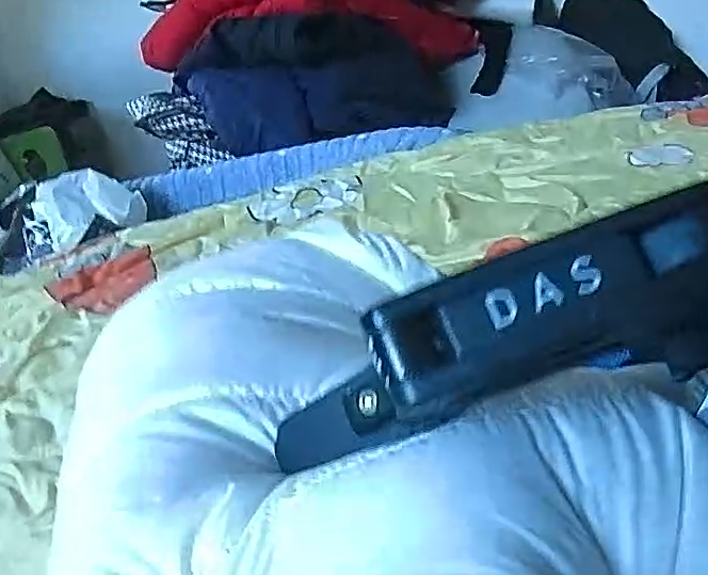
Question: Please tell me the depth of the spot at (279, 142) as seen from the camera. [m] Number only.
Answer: 1.51

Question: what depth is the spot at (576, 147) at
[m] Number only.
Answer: 0.73

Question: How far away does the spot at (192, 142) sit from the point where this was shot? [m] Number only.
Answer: 1.61

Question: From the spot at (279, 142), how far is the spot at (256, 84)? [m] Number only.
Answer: 0.13

